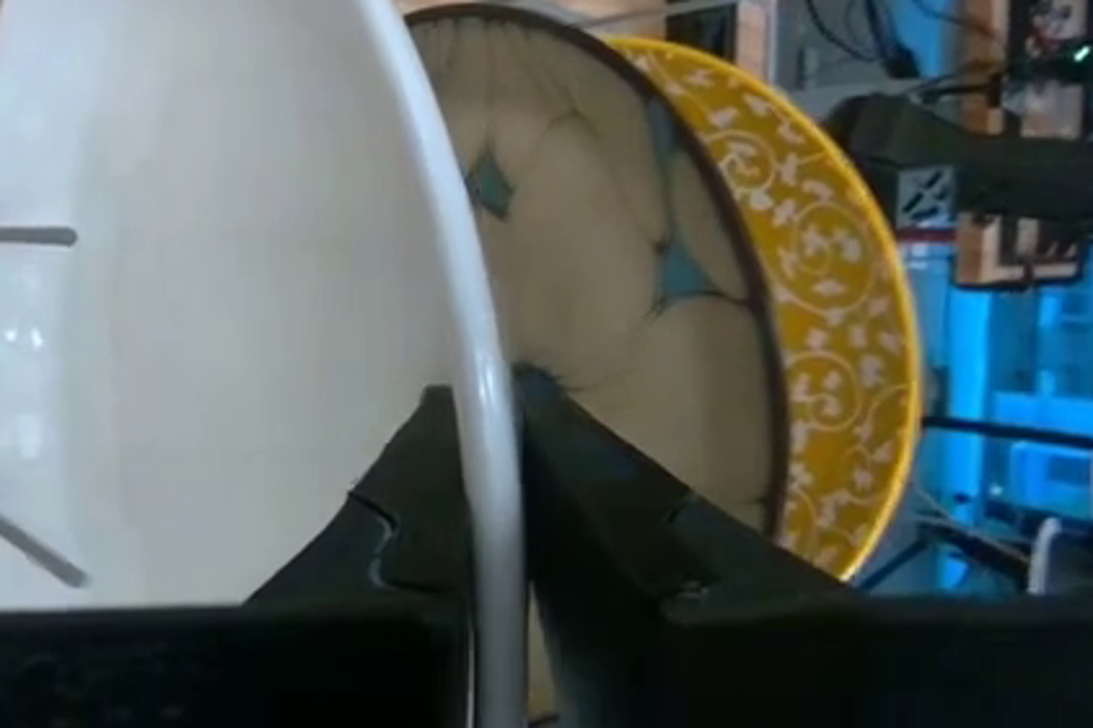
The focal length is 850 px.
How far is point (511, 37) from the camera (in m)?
0.220
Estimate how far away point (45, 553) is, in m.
0.214
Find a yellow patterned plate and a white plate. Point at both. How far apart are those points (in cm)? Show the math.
Yellow patterned plate: pixel (822, 239), depth ≈ 24.4 cm
White plate: pixel (208, 353), depth ≈ 17.7 cm
Gap in the image plane ≈ 16.2 cm
Depth gap = 24.4 - 17.7 = 6.7 cm
Distance = √(gap in the image plane² + depth gap²) = √(16.2² + 6.7²) = 17.5 cm
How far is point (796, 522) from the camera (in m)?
0.253
